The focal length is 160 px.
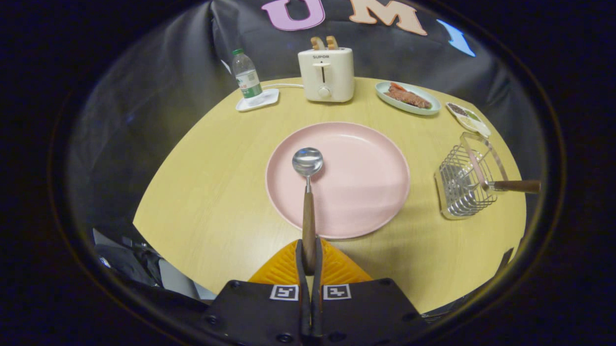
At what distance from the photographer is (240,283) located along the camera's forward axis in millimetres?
63

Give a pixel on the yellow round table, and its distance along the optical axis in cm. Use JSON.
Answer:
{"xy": [214, 191], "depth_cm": 25.2}

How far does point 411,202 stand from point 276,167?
8.39 inches

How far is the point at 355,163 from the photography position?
9.77 inches

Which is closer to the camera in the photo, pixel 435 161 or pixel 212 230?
pixel 212 230

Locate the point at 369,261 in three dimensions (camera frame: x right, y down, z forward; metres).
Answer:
(0.074, 0.121, 0.155)

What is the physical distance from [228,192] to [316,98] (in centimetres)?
32.7

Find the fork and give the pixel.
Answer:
(504,185)

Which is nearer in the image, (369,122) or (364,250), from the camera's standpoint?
(364,250)

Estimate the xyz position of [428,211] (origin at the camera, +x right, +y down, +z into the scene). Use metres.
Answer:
(0.176, 0.063, 0.182)

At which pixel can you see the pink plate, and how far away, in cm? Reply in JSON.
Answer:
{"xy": [366, 187], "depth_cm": 21.9}

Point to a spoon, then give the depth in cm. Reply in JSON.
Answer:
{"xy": [308, 191], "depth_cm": 19.7}

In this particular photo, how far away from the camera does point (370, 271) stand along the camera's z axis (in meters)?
0.15

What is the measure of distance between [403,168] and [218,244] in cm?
29.9

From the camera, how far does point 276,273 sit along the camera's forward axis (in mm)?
84

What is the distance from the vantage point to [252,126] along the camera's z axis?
36.7 cm

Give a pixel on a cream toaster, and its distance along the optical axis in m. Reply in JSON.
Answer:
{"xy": [326, 74], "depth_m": 0.305}

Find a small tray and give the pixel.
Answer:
(468,118)

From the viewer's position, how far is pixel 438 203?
186mm

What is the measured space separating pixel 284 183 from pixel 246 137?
0.602ft

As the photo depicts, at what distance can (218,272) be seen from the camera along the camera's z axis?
0.517 feet

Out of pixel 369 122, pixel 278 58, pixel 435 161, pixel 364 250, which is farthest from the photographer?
pixel 278 58

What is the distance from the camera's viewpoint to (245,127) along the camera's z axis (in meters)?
0.37
